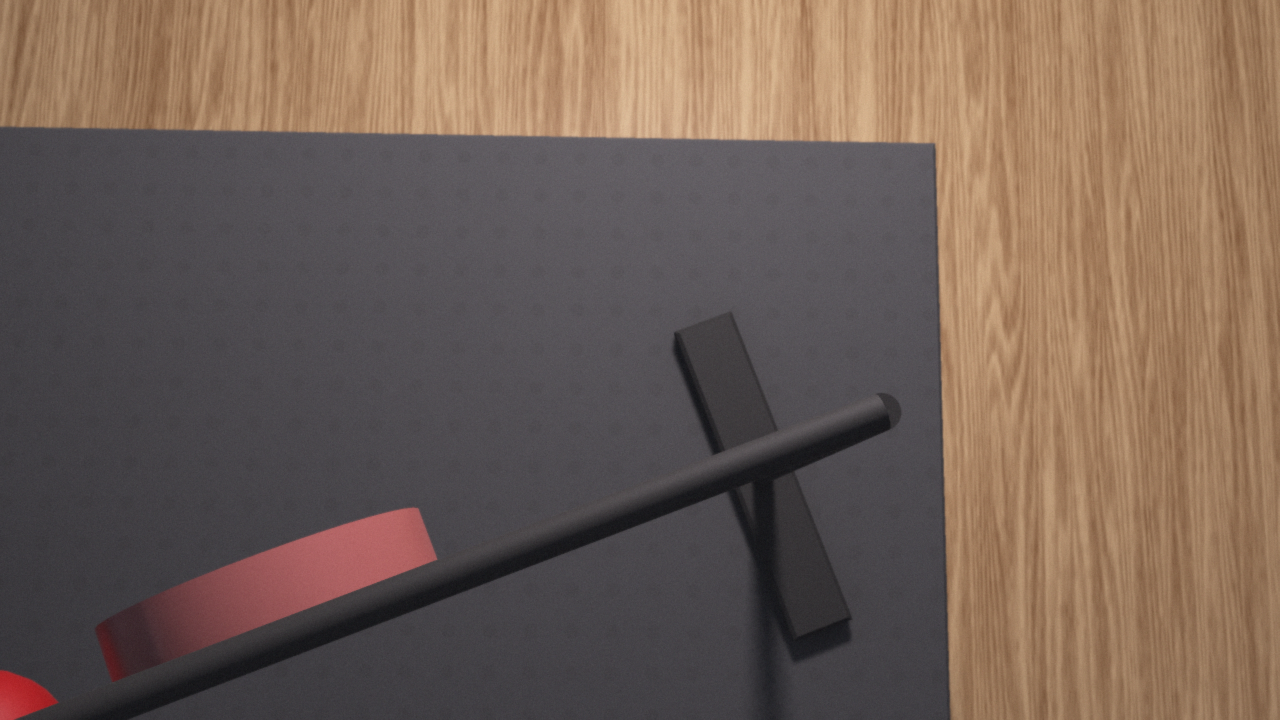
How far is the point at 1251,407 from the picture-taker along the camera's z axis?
125.5 cm

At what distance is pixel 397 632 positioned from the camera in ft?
1.973

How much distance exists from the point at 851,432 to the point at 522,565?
9.4cm

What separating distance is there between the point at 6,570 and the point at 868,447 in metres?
0.422

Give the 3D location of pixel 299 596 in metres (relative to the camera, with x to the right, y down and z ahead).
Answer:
(-0.092, 0.064, 0.340)

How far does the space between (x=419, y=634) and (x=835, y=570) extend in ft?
0.669

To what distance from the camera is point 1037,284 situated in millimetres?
1269

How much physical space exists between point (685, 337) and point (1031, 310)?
751 mm

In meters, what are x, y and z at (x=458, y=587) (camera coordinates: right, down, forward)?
(-0.047, 0.059, 0.325)

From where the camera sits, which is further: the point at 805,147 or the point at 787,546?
the point at 805,147

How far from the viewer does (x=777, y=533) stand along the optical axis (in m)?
0.601

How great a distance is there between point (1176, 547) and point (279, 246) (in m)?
0.962

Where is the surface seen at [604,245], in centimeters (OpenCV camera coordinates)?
(-1.8, -5.8, 63.3)

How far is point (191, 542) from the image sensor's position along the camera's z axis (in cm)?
60.6

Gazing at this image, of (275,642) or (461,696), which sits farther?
(461,696)

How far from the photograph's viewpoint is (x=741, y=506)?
1.992 feet

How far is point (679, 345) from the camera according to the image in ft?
2.025

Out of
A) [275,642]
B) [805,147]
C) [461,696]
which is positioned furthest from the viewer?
[805,147]

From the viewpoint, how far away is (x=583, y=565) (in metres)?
0.608

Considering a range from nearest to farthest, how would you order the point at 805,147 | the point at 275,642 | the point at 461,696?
the point at 275,642 < the point at 461,696 < the point at 805,147

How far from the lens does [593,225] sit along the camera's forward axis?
2.080 ft

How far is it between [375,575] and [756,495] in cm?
28.2

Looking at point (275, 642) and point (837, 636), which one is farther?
point (837, 636)
